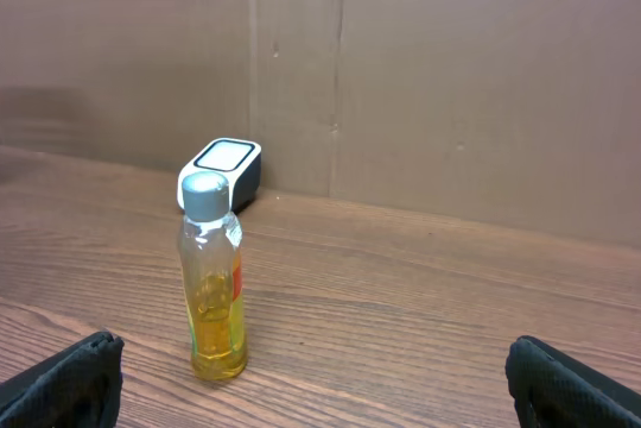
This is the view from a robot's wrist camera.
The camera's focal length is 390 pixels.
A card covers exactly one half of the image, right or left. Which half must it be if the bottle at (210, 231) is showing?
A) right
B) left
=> A
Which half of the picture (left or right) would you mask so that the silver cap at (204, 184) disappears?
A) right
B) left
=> B
